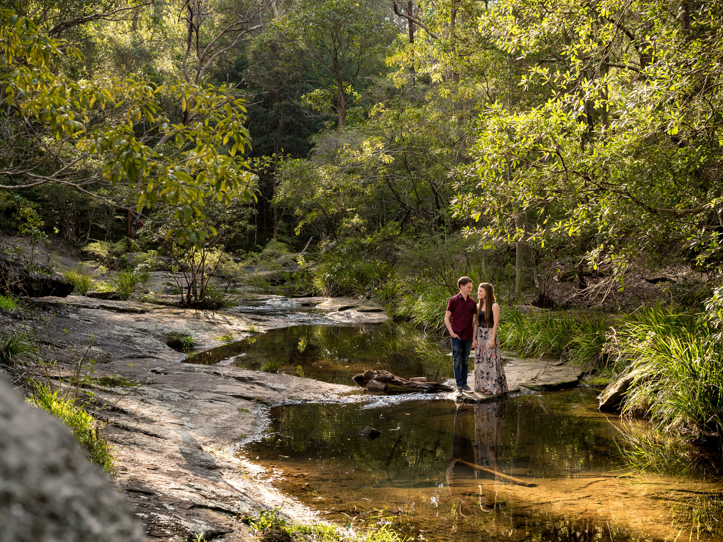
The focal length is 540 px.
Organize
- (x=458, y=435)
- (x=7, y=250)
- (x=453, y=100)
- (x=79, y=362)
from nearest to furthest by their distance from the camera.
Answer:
(x=79, y=362)
(x=458, y=435)
(x=7, y=250)
(x=453, y=100)

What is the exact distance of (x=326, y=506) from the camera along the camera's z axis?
467 cm

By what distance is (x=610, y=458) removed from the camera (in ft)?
19.6

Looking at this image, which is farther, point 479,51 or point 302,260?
point 302,260

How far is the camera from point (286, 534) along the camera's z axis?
12.0 feet

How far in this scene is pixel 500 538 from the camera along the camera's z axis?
164 inches

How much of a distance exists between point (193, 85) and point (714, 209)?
694 cm

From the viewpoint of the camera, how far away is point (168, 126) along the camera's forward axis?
355cm

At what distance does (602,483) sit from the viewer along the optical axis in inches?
206

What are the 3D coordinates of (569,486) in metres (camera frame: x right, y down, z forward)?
(2.00, 2.07, 5.16)

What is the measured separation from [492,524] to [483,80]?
14016mm

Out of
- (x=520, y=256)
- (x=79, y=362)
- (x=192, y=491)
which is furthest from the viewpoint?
(x=520, y=256)

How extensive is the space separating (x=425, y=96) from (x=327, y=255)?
26.4ft

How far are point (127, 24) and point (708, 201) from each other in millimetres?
32800

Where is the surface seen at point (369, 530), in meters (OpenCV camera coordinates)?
(0.06, 2.00, 4.14)

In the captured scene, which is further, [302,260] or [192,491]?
[302,260]

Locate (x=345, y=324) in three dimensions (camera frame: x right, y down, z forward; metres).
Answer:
(-0.49, 1.70, 16.91)

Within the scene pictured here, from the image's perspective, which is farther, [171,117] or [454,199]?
[171,117]

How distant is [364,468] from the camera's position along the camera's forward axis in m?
5.63

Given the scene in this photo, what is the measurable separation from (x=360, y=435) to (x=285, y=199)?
58.6ft

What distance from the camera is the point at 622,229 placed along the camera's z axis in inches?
302

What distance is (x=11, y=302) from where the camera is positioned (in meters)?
8.80

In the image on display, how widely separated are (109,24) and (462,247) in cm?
2395
